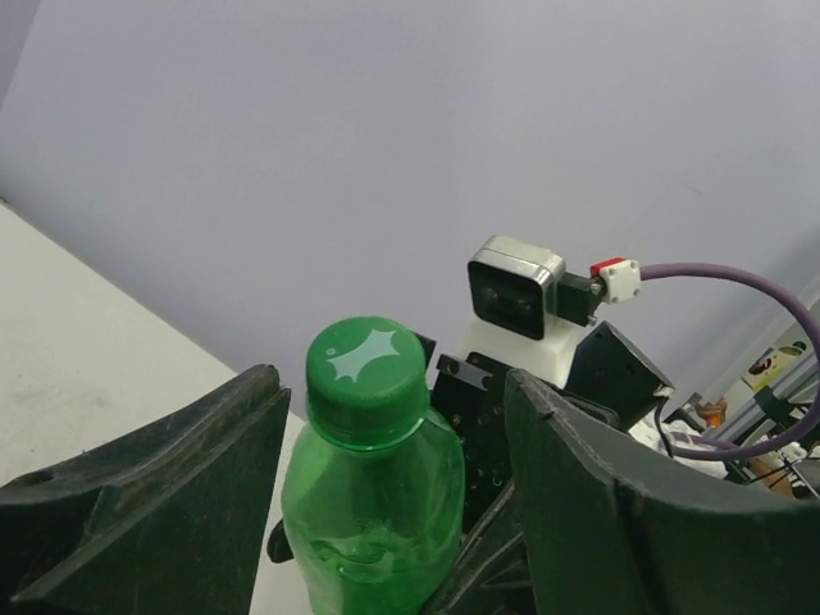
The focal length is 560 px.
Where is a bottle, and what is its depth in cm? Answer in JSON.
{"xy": [373, 496], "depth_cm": 15.3}
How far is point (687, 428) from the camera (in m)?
0.587
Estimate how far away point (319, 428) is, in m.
0.142
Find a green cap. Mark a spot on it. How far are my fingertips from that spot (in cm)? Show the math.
Where the fingertips would meet: at (390, 377), depth ≈ 14.9 cm
Green cap: at (365, 355), depth ≈ 13.9 cm
Forward = object depth - fingertip depth = 13.9 - 14.9 = -1.0 cm
Right of the fingertips ≈ -0.6 cm
Down from the fingertips ≈ -0.7 cm
Total distance = √(forward² + right² + down²) = √((-1.0)² + (-0.6)² + (-0.7)²) = 1.4 cm
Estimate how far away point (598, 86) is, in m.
0.657
